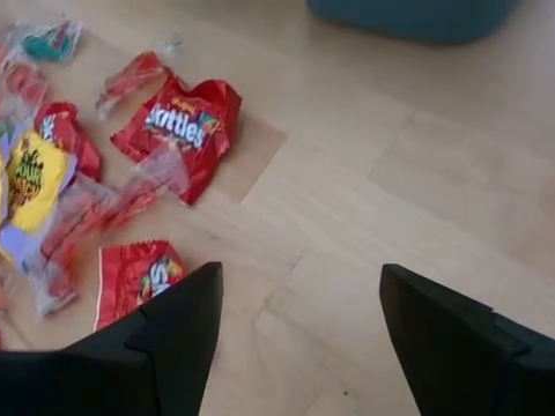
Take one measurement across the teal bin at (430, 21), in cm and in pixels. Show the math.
Real span ≈ 8.7 cm
Edge pixels: (334, 21), (502, 21)
Apparent span = 502 − 334 = 168 px
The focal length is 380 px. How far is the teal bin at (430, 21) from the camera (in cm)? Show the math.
Depth = focal length × real span / apparent span = 380 × 8.7 / 168 = 19.7 cm
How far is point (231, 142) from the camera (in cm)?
22.3
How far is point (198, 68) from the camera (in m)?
0.251
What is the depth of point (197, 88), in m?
0.217
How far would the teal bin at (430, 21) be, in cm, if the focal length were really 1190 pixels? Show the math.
Depth = focal length × real span / apparent span = 1190 × 8.7 / 168 = 61.6 cm
